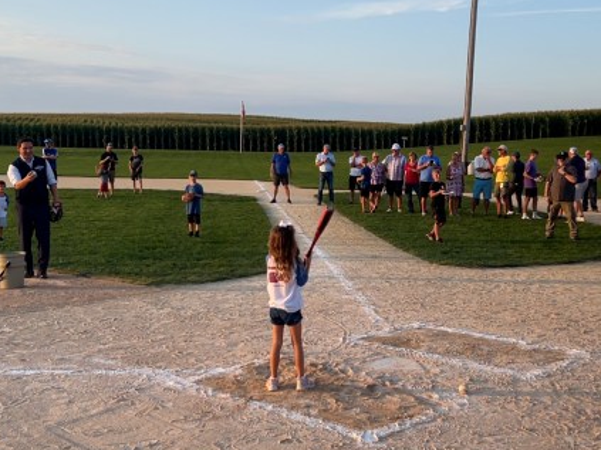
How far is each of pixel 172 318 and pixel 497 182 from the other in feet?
50.3

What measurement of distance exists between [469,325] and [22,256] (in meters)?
6.82

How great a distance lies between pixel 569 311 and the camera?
37.7 ft

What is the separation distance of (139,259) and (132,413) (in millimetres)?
9010

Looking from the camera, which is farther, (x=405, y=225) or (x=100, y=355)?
(x=405, y=225)

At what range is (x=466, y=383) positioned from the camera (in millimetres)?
7919

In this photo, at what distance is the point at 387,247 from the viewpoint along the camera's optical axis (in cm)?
1770

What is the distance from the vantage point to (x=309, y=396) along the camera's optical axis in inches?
294

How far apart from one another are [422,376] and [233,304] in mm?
4174

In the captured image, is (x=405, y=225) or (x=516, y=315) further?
(x=405, y=225)

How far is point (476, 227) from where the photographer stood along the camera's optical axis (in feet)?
69.9

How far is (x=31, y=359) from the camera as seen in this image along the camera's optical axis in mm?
8628

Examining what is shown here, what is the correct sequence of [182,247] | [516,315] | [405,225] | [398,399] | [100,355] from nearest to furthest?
[398,399]
[100,355]
[516,315]
[182,247]
[405,225]

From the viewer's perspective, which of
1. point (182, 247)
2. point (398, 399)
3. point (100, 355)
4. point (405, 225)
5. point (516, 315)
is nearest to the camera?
point (398, 399)

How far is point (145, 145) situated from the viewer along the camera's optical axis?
79.0 m

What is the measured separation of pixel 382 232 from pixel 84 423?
552 inches

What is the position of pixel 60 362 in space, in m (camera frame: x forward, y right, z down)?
(8.53, -2.47, 1.42)

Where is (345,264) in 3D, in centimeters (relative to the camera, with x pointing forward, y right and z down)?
(1535, 83, 73)

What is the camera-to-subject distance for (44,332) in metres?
9.87

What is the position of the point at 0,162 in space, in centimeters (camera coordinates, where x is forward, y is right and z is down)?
(5439, -1970, -411)

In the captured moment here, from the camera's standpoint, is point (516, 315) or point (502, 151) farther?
point (502, 151)

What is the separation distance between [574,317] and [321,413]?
5.35 m

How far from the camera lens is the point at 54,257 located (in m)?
15.9
